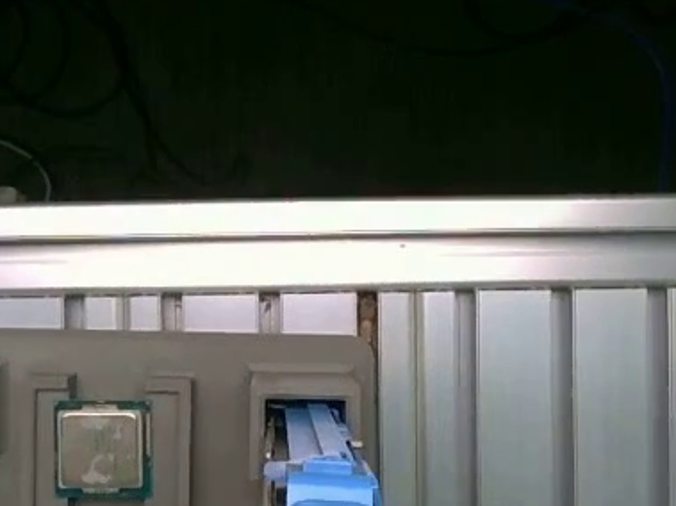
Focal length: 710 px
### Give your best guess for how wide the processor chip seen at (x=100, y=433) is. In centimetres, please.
3.6

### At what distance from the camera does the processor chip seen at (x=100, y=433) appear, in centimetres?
26.9

